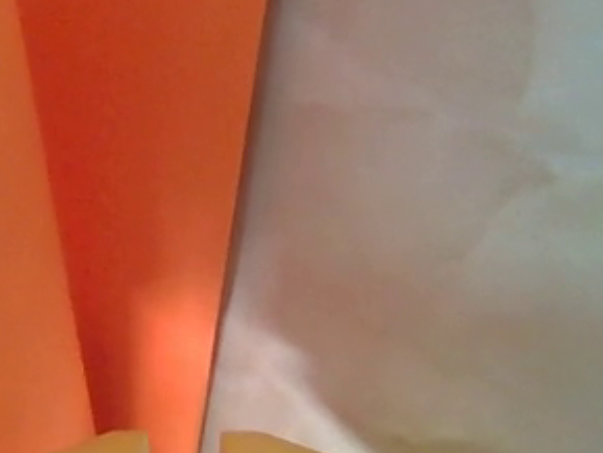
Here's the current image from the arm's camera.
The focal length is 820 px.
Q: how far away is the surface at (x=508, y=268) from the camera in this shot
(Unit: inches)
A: 3.2
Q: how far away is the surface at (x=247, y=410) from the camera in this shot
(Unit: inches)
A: 4.5
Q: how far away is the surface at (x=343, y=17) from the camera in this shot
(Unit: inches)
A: 3.3
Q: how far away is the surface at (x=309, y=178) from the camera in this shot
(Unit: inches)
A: 3.7
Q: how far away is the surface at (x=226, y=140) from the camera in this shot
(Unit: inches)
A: 3.7
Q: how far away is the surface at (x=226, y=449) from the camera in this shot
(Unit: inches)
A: 3.4
